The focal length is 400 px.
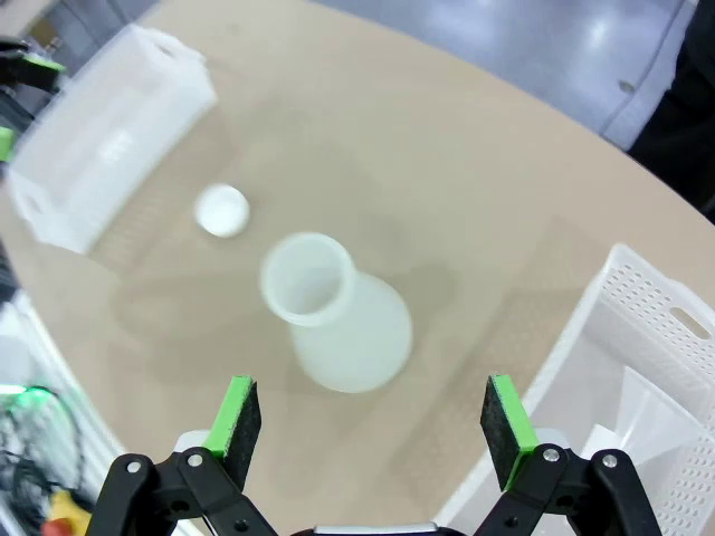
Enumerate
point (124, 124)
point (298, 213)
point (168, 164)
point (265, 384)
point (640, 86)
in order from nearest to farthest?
point (265, 384), point (298, 213), point (168, 164), point (124, 124), point (640, 86)

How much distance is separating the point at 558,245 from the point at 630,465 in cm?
31.5

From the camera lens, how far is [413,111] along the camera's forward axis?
42.1cm

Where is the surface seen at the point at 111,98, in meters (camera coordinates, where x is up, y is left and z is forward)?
(0.274, 0.386, 0.504)

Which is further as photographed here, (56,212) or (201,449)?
(56,212)

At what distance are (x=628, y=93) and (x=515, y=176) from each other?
150.2cm

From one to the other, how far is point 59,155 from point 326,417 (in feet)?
1.780

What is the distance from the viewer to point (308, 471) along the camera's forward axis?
0.330 meters

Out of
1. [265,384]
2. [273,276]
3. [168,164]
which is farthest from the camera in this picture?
[168,164]

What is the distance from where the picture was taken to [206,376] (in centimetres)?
36.7

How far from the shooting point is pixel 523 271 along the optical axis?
35.7cm

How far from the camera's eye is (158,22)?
547 mm

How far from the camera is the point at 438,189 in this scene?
15.38 inches

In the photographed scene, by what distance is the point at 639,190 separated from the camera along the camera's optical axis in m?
0.364

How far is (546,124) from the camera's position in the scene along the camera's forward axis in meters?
0.399

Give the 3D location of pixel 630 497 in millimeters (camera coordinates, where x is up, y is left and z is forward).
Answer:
(-53, -65, 71)

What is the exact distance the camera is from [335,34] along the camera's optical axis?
470 millimetres

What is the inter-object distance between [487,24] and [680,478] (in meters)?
1.815

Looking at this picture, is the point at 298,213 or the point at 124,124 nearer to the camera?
the point at 298,213

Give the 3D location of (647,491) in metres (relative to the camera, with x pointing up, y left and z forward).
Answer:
(-0.207, -0.274, 0.275)

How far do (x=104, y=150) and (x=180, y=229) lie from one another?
0.745 ft

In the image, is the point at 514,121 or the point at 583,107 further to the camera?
the point at 583,107

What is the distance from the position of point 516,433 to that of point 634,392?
0.997 ft
